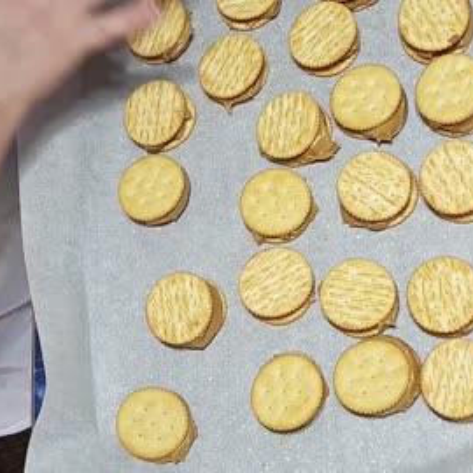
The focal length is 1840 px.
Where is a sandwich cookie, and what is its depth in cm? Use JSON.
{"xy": [375, 191], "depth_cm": 110.4}
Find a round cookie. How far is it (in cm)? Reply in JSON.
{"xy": [377, 377], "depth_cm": 107.3}
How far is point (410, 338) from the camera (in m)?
1.097
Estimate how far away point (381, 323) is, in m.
1.095
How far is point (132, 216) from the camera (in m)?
1.170
